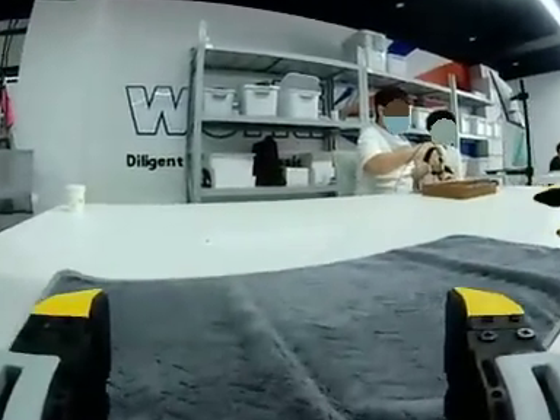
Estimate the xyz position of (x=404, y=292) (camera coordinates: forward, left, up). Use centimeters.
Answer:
(33.0, -14.3, -10.0)

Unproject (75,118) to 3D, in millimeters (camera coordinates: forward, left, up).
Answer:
(2395, 1976, 795)

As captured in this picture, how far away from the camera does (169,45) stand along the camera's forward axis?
284.9cm

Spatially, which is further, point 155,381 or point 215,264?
point 215,264

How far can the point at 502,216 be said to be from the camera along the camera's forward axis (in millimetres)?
736

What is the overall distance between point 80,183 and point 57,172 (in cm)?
26.1

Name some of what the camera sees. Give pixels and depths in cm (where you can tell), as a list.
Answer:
- grey towel [327, 349]: 23.5 cm
- paper cup [75, 197]: 82.0 cm
- white bench [239, 232]

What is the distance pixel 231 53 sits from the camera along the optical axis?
8.174 ft

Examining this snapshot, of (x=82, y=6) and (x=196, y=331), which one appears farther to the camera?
(x=82, y=6)

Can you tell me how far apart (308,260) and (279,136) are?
2.998 m

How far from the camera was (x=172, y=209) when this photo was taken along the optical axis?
103.0 cm

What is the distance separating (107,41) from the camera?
253.8cm

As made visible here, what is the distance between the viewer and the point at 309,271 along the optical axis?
41.4 cm

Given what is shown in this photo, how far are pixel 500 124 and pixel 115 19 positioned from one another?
226.42 inches

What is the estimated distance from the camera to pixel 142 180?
293.9 cm

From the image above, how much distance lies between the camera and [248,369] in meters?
0.207

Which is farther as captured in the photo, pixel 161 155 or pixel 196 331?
pixel 161 155

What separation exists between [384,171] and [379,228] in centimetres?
105.0
